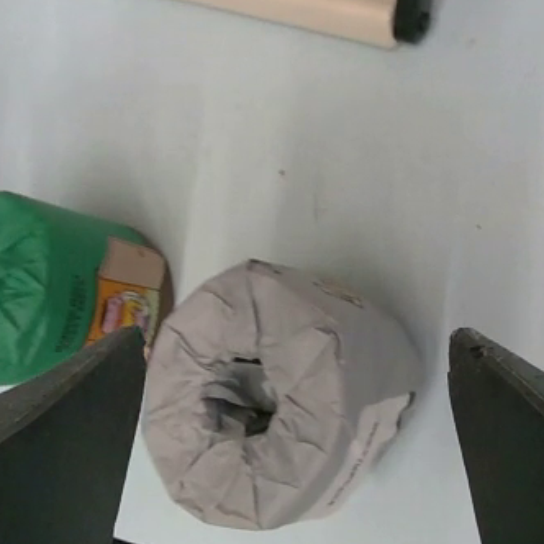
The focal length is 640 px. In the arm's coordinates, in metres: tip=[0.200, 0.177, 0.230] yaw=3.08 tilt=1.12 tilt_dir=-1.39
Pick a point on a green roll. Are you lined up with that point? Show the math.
Green roll: at (9, 262)
Going straight down, the gripper lands at: (476, 366)
Offset right in the picture ≈ -0.206 m
Offset up in the picture ≈ 0.051 m
Picture right, in the arm's axes = (cos(yaw), sin(yaw)) = (cos(3.08), sin(3.08)) = (-0.998, 0.062)
Picture up, in the arm's axes = (-sin(yaw), cos(yaw)) = (-0.062, -0.998)
Move = offset right × picture right + offset up × picture up = -0.206 × (-0.998, 0.062) + 0.051 × (-0.062, -0.998) = (0.202, -0.064) m
Goal = tip + move = (0.200, 0.177) + (0.202, -0.064) = (0.402, 0.113) m
Length of the move = √(0.202² + (-0.064)²) = 0.212 m
Lined up (within 0.02 m)? 0.212 ≥ 0.02, so no
